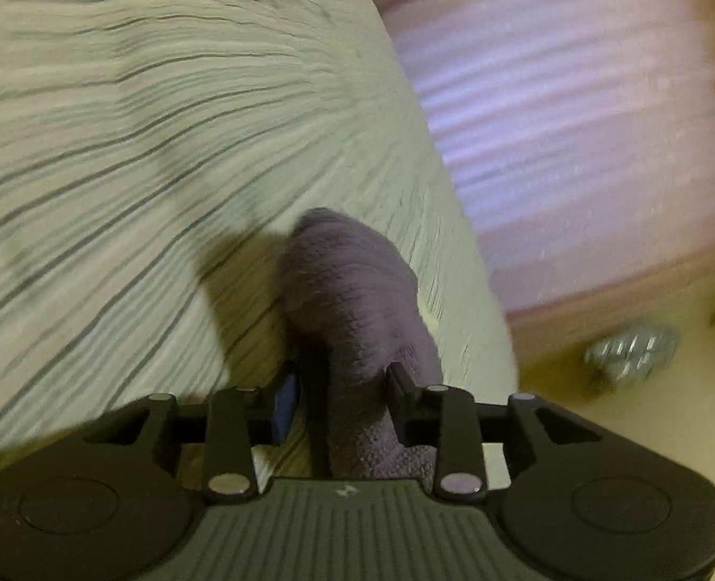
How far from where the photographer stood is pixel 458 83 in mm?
1599

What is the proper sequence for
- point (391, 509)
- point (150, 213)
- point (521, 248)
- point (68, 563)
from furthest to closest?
point (521, 248) → point (150, 213) → point (391, 509) → point (68, 563)

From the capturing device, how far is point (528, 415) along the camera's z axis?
0.084 meters

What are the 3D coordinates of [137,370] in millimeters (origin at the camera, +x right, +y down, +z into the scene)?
(-63, 24, 101)

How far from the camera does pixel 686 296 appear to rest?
5.874 ft

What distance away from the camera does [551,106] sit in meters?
1.554

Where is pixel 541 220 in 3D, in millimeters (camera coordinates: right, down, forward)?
(933, -343, 1830)

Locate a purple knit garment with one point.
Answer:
(354, 307)

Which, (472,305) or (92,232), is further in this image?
(472,305)

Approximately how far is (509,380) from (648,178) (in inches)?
51.83

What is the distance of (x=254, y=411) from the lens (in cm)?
9.4

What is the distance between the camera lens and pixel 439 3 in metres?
1.410

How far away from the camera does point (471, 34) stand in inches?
57.58

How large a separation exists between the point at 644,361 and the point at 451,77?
6.079 feet

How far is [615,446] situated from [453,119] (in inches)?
73.52

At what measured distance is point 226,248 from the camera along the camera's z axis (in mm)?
159

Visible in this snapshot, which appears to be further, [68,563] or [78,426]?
[78,426]

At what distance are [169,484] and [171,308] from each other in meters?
0.077
